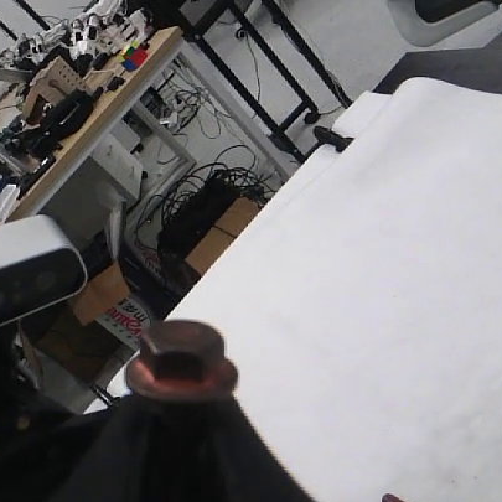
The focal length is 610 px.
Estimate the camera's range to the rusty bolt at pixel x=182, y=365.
110 millimetres
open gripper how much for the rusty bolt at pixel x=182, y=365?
18 millimetres
